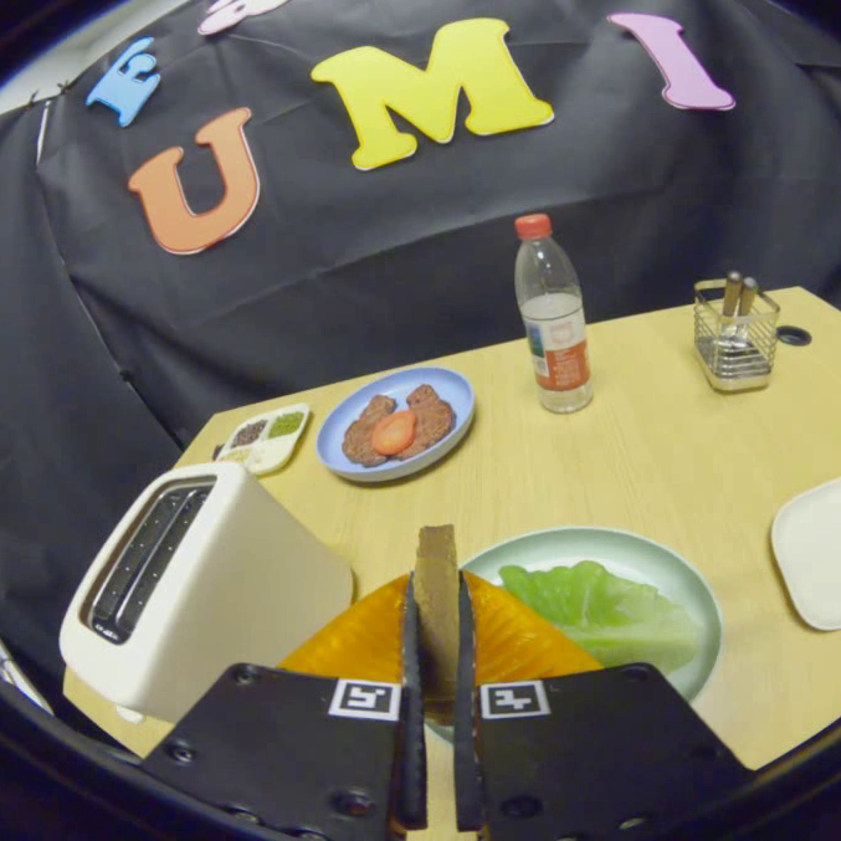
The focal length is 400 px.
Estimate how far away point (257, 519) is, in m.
0.22
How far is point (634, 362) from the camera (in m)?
0.47
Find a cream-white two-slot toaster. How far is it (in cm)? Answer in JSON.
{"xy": [211, 588], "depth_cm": 15.9}
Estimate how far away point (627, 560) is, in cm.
23.8
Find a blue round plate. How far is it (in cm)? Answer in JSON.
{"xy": [442, 379], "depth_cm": 54.3}
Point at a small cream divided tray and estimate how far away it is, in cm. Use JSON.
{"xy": [261, 445], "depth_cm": 54.9}
